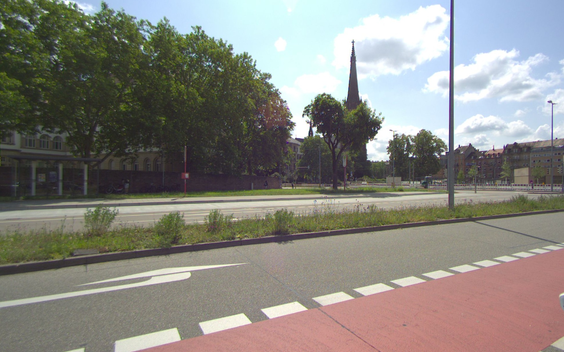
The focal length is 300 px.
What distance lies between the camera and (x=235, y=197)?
20.5 m

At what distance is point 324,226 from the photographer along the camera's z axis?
7.82 meters

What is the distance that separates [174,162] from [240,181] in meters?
13.0

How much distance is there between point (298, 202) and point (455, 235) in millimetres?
12241

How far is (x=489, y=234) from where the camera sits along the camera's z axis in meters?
7.60

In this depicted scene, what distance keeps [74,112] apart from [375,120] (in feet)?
97.1

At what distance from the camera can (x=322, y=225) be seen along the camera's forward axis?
7842 mm

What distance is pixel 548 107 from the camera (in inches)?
1662

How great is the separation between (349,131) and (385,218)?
25068mm

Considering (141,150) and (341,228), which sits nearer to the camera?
(341,228)

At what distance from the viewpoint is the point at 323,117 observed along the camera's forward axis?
3329cm

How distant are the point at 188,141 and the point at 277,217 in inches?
1081

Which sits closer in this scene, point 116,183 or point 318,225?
point 318,225

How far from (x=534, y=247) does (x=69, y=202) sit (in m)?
19.4

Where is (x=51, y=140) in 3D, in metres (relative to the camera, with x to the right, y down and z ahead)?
(-44.16, -6.53, 57.42)

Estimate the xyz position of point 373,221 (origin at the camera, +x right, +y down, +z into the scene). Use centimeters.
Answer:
(266, 128, 859)

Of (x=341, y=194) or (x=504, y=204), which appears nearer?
(x=504, y=204)

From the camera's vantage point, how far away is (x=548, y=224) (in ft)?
31.2

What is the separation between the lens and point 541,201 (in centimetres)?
1494

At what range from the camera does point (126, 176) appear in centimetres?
3044

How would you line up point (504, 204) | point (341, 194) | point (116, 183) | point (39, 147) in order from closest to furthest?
1. point (504, 204)
2. point (341, 194)
3. point (116, 183)
4. point (39, 147)

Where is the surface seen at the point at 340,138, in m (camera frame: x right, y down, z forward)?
(6.71, -4.18, 34.14)

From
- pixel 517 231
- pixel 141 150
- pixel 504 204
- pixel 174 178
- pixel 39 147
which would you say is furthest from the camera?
pixel 39 147
